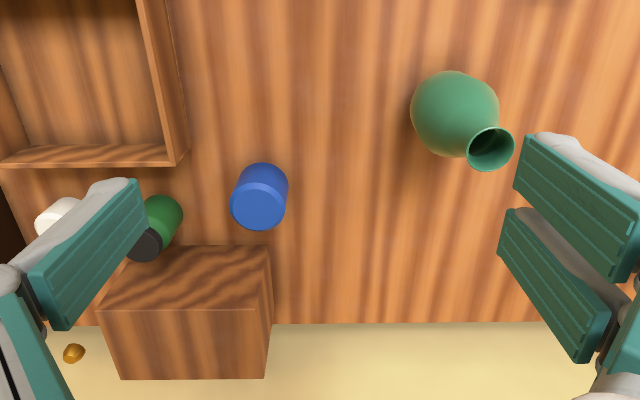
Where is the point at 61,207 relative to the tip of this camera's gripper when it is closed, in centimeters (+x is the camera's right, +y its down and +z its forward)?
(-35.8, 1.0, 41.3)

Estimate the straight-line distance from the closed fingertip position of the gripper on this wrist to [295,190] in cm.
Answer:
43.5

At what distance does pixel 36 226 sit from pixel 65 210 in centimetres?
4.1

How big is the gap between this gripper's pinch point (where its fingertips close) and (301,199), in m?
0.441

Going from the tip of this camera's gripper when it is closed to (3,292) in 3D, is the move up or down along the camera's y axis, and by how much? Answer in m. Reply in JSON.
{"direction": "down", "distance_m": 0.019}

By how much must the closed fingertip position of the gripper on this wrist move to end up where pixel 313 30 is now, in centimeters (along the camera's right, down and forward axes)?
(-0.9, -19.9, 33.3)

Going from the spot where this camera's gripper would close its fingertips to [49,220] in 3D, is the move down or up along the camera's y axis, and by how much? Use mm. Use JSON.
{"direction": "down", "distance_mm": 28}

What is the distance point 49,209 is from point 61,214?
0.022m

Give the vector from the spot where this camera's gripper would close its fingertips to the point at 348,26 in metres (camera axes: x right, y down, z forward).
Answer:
(0.032, -0.203, 0.331)

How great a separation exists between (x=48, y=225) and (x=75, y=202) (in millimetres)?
47

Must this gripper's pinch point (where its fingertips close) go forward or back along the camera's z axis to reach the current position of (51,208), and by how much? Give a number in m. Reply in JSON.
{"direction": "forward", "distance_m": 0.409}

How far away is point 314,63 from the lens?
0.481m

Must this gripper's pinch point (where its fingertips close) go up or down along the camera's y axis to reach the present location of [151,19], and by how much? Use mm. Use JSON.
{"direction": "up", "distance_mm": 186}

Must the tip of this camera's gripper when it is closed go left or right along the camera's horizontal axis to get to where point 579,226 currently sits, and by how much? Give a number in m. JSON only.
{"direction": "right", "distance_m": 0.061}

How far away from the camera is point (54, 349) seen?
2.655 feet

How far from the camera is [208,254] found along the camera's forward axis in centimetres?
58.5

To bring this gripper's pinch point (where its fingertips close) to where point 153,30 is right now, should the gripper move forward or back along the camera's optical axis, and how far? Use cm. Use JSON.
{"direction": "forward", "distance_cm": 28.0}

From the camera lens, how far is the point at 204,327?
0.498m

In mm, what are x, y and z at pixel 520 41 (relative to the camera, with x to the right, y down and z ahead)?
(238, -188, 469)

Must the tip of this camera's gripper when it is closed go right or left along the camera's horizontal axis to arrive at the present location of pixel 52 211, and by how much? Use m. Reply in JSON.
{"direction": "left", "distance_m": 0.363}
